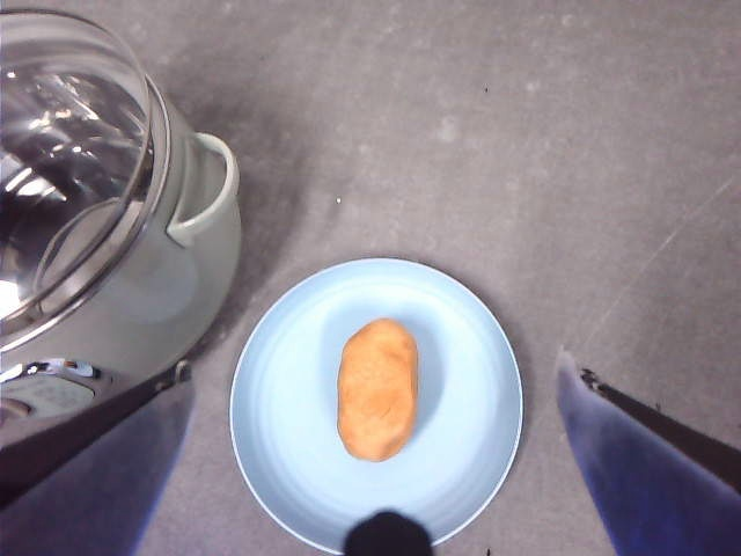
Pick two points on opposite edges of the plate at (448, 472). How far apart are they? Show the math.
Actual size ≈ 17.5 cm
Edges: (361, 260), (385, 509)
Apparent size = √((385 - 361)² + (509 - 260)²) = 250 px
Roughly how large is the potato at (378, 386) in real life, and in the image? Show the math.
Actual size ≈ 8.8 cm
Edges: (378, 320), (378, 460)
Apparent size = 460 - 320 = 140 px
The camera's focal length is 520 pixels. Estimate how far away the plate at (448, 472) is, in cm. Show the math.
Depth = focal length · actual size / apparent size = 520 · 17.5 / 250 = 36.4 cm
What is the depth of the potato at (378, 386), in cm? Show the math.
Depth = focal length · actual size / apparent size = 520 · 8.8 / 140 = 32.7 cm
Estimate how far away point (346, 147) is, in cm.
47.1
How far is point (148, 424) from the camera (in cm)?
9.0
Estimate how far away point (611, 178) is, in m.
0.424
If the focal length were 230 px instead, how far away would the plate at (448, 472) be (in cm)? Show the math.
Depth = focal length · actual size / apparent size = 230 · 17.5 / 250 = 16.1 cm
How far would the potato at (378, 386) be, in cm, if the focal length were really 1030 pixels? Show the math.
Depth = focal length · actual size / apparent size = 1030 · 8.8 / 140 = 64.7 cm
